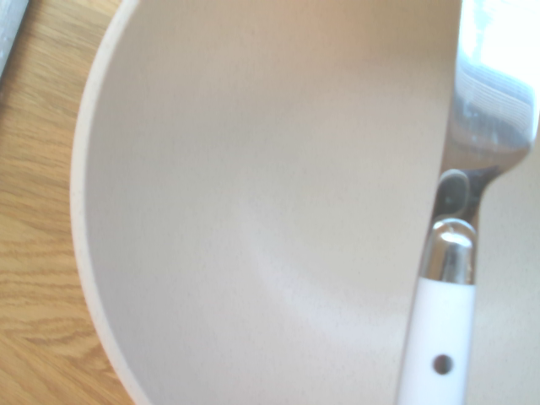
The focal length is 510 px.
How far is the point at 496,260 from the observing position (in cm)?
21.9

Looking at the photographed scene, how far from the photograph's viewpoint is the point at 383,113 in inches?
8.44

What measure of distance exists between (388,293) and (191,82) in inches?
4.87

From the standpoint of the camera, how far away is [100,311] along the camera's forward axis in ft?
0.461

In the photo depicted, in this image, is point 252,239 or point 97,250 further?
point 252,239

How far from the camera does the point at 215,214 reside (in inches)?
7.81

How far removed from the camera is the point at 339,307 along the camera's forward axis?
21.9cm

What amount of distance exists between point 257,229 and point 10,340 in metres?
0.137

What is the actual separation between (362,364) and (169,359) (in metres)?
0.086

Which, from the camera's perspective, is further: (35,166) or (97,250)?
(35,166)

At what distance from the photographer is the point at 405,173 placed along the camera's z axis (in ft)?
0.715

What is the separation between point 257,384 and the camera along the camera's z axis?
0.185 m

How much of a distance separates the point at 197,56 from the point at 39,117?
0.363 ft

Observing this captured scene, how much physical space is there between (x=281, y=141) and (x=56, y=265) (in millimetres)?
124

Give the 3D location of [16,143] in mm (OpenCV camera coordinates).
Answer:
(-118, -25, 240)

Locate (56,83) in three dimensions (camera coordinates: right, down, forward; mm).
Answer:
(-98, -53, 237)

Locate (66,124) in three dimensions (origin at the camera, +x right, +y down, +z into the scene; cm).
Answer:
(-9.4, -3.4, 23.8)

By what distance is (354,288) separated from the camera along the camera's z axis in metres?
0.223

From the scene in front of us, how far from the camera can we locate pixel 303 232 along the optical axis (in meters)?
0.221

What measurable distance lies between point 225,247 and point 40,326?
11.1 cm
